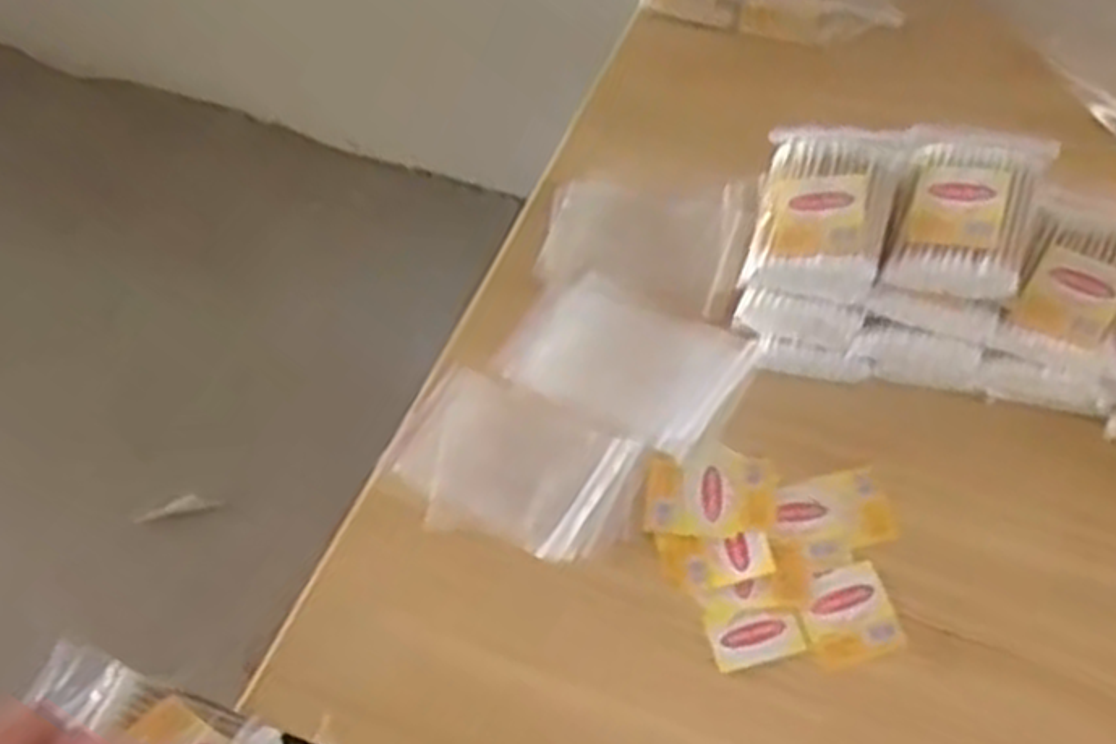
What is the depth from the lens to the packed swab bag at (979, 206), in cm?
56.5
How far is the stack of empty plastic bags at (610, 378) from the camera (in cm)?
61.2
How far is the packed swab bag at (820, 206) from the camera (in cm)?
57.2
